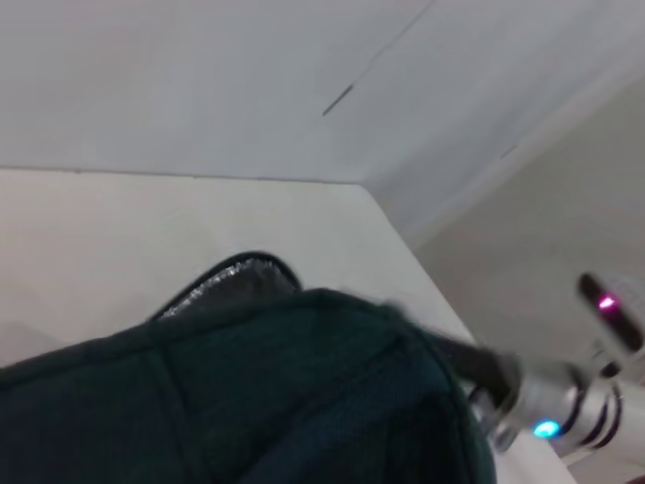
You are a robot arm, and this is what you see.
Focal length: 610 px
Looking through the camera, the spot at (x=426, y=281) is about 85 cm away.
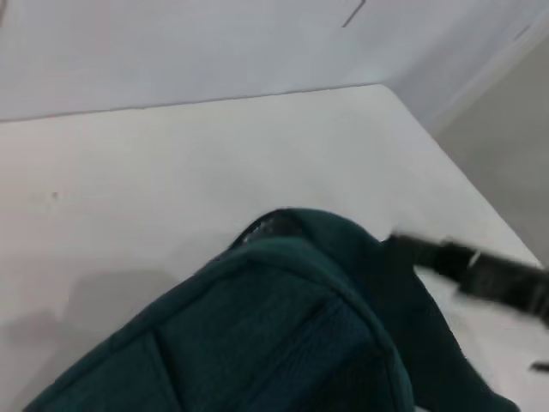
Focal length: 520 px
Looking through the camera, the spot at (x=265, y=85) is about 59 cm away.
